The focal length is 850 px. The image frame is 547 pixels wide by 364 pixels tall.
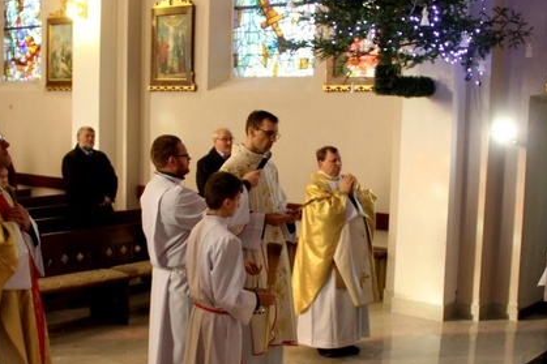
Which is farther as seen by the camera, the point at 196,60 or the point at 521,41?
the point at 196,60

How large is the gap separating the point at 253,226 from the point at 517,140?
3.89 meters

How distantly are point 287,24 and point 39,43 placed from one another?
5287 millimetres

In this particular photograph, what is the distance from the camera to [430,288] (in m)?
8.27

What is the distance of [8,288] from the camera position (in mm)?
4014

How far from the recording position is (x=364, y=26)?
24.1 feet

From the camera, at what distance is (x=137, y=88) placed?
11.8 metres

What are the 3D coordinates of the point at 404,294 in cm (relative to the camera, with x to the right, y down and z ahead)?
(131, 112, 846)

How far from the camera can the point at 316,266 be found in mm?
6985

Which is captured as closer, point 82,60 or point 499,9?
point 499,9

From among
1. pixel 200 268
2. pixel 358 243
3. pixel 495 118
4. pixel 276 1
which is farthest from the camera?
pixel 276 1

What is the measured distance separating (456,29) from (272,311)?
10.3 ft

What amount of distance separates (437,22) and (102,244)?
3.81m

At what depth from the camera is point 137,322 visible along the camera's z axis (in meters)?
8.06

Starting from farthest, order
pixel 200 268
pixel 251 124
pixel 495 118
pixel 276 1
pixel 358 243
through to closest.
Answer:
pixel 276 1 > pixel 495 118 > pixel 358 243 > pixel 251 124 > pixel 200 268

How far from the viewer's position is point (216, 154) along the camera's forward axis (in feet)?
22.9

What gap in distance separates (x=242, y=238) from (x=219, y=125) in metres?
5.53

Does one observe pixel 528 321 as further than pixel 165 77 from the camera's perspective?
No

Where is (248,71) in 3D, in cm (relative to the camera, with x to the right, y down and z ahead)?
(-32, -144, 1112)

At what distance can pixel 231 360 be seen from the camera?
4.46 metres

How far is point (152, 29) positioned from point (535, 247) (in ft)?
19.1

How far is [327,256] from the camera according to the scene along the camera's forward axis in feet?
22.9

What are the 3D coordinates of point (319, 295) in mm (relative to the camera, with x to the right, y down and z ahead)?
(376, 934, 6962)
